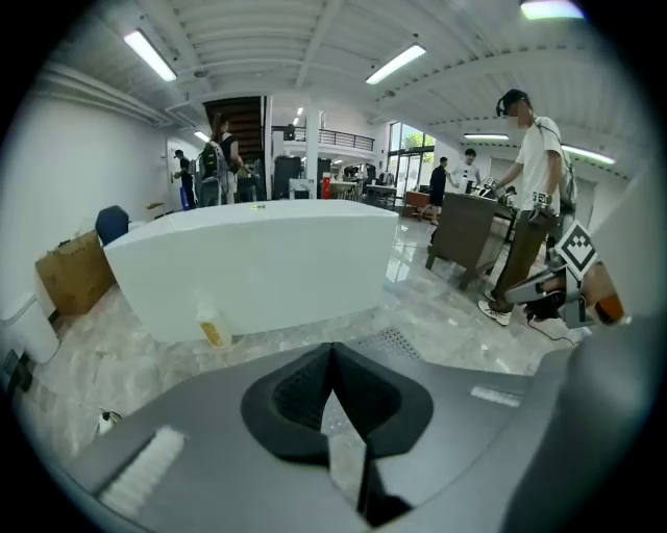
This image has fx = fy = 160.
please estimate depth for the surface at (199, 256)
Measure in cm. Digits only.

47.3

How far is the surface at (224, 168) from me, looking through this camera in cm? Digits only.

138.2

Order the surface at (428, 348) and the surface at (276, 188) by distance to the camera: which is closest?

surface at (428, 348)

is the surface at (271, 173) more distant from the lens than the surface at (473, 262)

yep

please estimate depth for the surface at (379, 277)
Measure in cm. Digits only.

84.7

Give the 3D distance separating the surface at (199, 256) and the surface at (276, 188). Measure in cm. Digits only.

316.9

